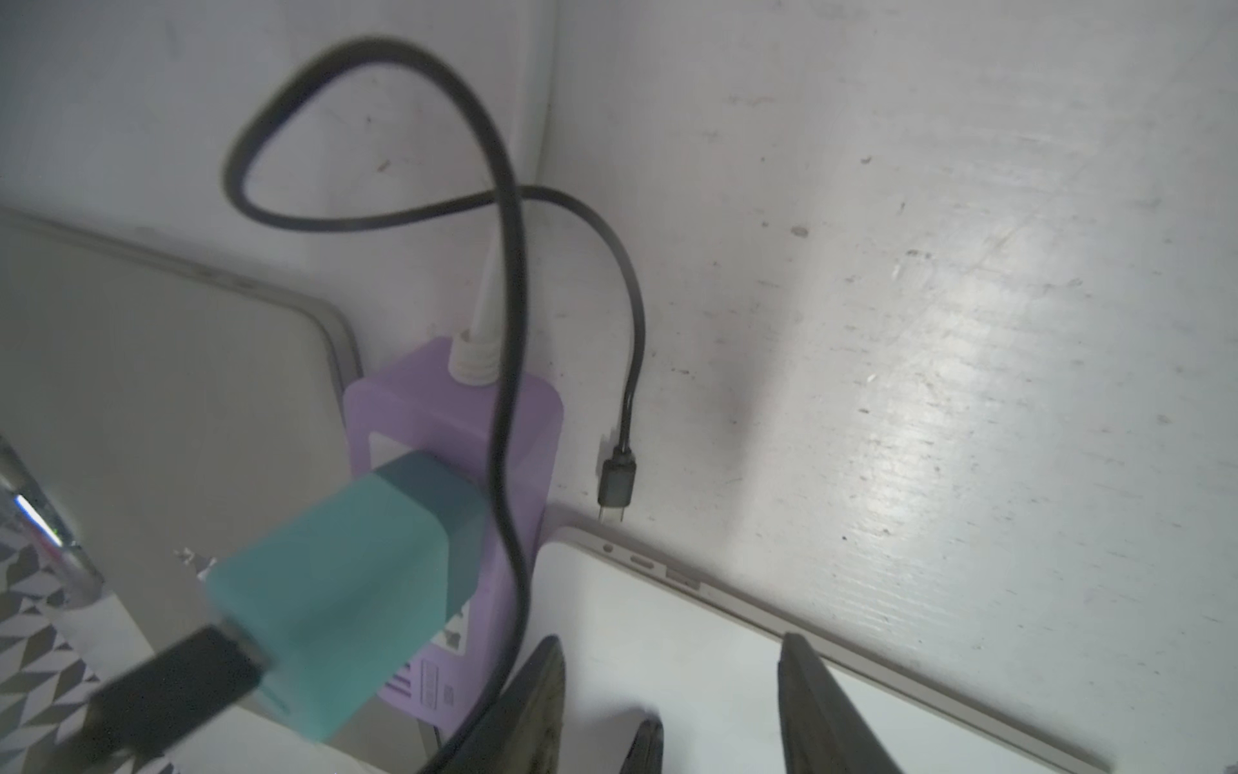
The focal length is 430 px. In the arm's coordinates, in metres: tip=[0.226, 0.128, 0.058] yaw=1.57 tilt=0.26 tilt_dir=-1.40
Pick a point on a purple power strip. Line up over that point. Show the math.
Purple power strip: at (410, 409)
Going straight down, the gripper lands at: (674, 497)
Error right in the picture ≈ -0.063 m
Error up in the picture ≈ 0.036 m
Picture right, in the arm's axes = (cos(yaw), sin(yaw)) = (cos(1.57), sin(1.57)) = (0.001, 1.000)
Picture up, in the arm's axes = (-sin(yaw), cos(yaw)) = (-1.000, 0.001)
Move = error right · picture right + error up · picture up = -0.063 · (0.001, 1.000) + 0.036 · (-1.000, 0.001) = (-0.036, -0.063) m
Goal = tip + move = (0.226, 0.128) + (-0.036, -0.063) = (0.190, 0.065) m
Distance to move = √((-0.036)² + (-0.063)²) = 0.073 m
Lined up before moving (within 0.02 m)? 0.073 ≥ 0.02, so no
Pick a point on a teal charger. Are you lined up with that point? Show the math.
Teal charger: at (345, 589)
Going straight down, the gripper lands at: (674, 497)
Error right in the picture ≈ -0.055 m
Error up in the picture ≈ 0.018 m, ignoring height (the point only appears below the landing spot because of the viewpoint)
Picture right, in the arm's axes = (cos(yaw), sin(yaw)) = (cos(1.57), sin(1.57)) = (0.001, 1.000)
Picture up, in the arm's axes = (-sin(yaw), cos(yaw)) = (-1.000, 0.001)
Move = error right · picture right + error up · picture up = -0.055 · (0.001, 1.000) + 0.018 · (-1.000, 0.001) = (-0.018, -0.055) m
Goal = tip + move = (0.226, 0.128) + (-0.018, -0.055) = (0.208, 0.073) m
Distance to move = √((-0.018)² + (-0.055)²) = 0.058 m
Lined up (within 0.02 m)? 0.058 ≥ 0.02, so no
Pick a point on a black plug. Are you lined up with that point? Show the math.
Black plug: at (616, 485)
Going straight down, the gripper lands at: (674, 497)
Error right in the picture ≈ -0.017 m
Error up in the picture ≈ 0.006 m
Picture right, in the arm's axes = (cos(yaw), sin(yaw)) = (cos(1.57), sin(1.57)) = (0.001, 1.000)
Picture up, in the arm's axes = (-sin(yaw), cos(yaw)) = (-1.000, 0.001)
Move = error right · picture right + error up · picture up = -0.017 · (0.001, 1.000) + 0.006 · (-1.000, 0.001) = (-0.006, -0.017) m
Goal = tip + move = (0.226, 0.128) + (-0.006, -0.017) = (0.220, 0.111) m
Distance to move = √((-0.006)² + (-0.017)²) = 0.018 m
Lined up (within 0.02 m)? 0.018 < 0.02, so yes
